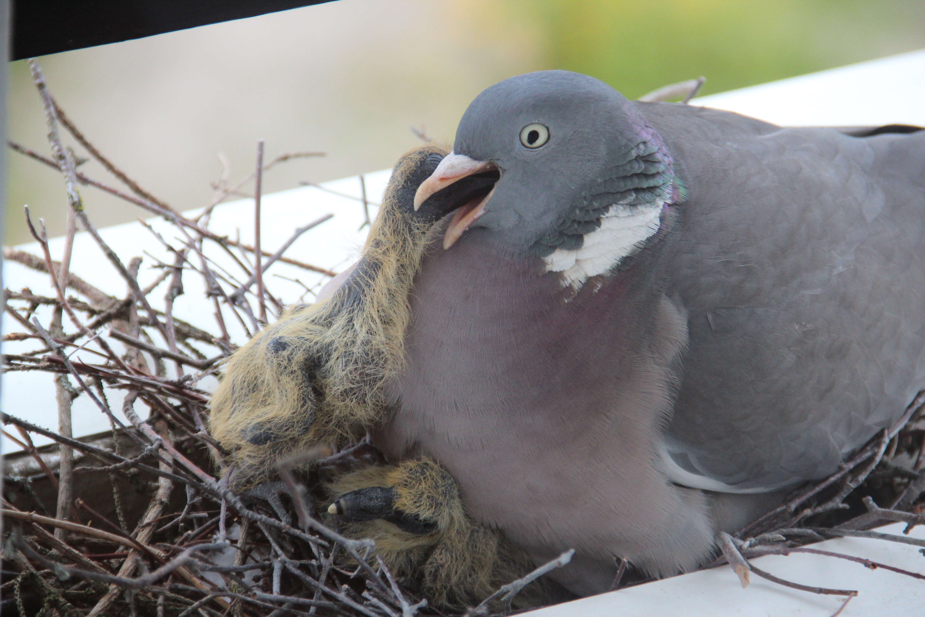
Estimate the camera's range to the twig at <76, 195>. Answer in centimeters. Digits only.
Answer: 33.2
